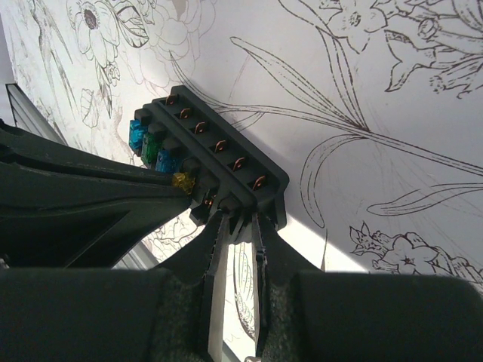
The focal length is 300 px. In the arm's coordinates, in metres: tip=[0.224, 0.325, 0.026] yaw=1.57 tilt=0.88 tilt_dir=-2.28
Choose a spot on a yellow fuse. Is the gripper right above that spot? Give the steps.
Yellow fuse: at (182, 180)
Spot straight below the gripper: (263, 203)
Offset right in the picture ≈ -0.025 m
Offset up in the picture ≈ 0.017 m
Picture right, in the arm's axes = (cos(yaw), sin(yaw)) = (cos(1.57), sin(1.57)) = (0.001, 1.000)
Picture up, in the arm's axes = (-sin(yaw), cos(yaw)) = (-1.000, 0.001)
Move = offset right × picture right + offset up × picture up = -0.025 × (0.001, 1.000) + 0.017 × (-1.000, 0.001) = (-0.017, -0.025) m
Target = tip + move = (0.224, 0.325) + (-0.017, -0.025) = (0.207, 0.300) m
Length of the move = √((-0.017)² + (-0.025)²) = 0.030 m
Lined up (within 0.02 m)? 0.030 ≥ 0.02, so no
